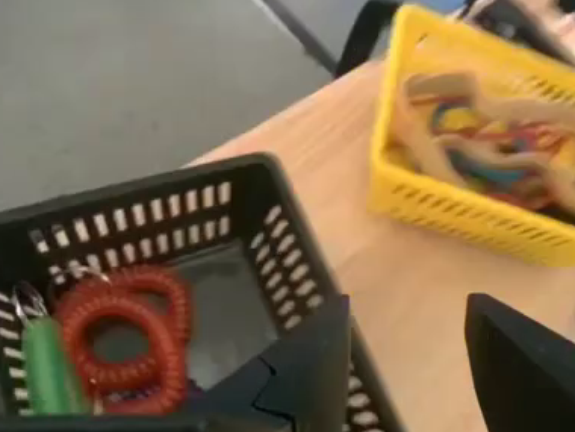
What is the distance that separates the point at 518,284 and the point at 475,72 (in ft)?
0.42

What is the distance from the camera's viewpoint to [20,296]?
0.679 feet

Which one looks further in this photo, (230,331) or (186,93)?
(186,93)

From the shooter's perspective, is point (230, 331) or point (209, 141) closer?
point (230, 331)

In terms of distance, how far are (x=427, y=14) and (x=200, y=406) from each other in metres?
0.26

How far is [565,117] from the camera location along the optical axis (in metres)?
0.26

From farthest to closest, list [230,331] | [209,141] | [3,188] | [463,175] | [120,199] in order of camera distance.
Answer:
1. [209,141]
2. [3,188]
3. [463,175]
4. [230,331]
5. [120,199]

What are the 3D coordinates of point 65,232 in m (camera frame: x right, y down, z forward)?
(-0.084, 0.007, 0.205)

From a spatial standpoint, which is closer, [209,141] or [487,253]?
[487,253]

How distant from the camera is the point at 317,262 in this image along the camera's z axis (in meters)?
0.19

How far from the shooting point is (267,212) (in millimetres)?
217

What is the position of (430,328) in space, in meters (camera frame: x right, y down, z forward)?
(0.073, 0.057, 0.242)

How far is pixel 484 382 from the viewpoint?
0.09 metres

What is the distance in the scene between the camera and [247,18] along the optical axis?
5.518ft

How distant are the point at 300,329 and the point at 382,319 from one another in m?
0.16

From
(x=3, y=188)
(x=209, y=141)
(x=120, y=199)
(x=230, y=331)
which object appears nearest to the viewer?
(x=120, y=199)

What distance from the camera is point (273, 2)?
68.62 inches

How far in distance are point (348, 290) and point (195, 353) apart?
0.08 m

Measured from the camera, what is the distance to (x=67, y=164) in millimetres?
1332

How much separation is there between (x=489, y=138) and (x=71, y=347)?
0.753ft

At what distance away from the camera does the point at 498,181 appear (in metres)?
0.26

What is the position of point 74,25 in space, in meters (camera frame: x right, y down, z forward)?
(-0.603, -0.550, 1.541)

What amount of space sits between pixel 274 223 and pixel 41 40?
152.6 cm
